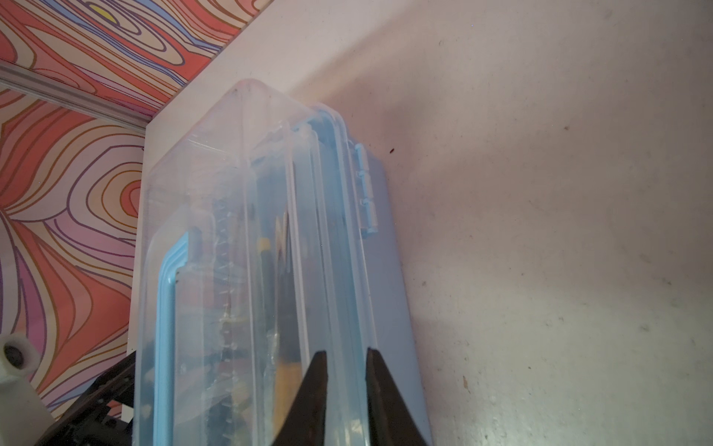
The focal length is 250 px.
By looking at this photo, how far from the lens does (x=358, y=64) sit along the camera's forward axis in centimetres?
24.0

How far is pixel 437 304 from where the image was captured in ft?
0.57

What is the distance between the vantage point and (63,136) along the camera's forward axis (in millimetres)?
553

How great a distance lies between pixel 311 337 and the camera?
117 millimetres

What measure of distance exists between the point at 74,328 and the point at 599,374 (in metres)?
0.83

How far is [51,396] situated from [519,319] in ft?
2.67

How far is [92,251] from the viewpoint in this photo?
57.1cm

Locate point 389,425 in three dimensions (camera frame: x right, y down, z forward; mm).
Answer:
(11, 46, 60)

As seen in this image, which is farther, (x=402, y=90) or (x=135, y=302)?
(x=135, y=302)

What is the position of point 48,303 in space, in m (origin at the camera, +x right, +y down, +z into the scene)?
(-0.602, 0.156, 0.511)

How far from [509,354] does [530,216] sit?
78mm

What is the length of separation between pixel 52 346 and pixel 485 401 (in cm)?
77.6

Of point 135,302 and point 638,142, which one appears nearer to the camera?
point 638,142

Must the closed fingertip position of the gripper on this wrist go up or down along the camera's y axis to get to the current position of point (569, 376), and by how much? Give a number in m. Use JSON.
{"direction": "down", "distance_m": 0.026}

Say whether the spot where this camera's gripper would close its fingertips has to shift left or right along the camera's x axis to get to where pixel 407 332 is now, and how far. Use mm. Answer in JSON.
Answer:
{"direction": "right", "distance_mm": 47}

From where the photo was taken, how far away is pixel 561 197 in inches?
5.58

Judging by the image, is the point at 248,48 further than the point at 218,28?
No

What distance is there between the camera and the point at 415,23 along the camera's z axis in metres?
0.21

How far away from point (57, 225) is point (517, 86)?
815mm

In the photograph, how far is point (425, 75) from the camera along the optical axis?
198 mm

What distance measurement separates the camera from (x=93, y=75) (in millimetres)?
522

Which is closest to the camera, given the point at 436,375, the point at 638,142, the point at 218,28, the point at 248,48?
the point at 638,142

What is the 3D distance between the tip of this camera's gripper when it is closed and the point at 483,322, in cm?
11.0

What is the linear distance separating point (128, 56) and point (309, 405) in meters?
0.67

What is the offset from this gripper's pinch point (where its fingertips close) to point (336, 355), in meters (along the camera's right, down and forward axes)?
(-0.002, 0.009, 0.025)

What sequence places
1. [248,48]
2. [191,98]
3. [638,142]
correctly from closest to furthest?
[638,142] → [248,48] → [191,98]

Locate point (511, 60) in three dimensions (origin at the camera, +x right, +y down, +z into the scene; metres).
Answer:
(0.111, -0.100, 0.164)
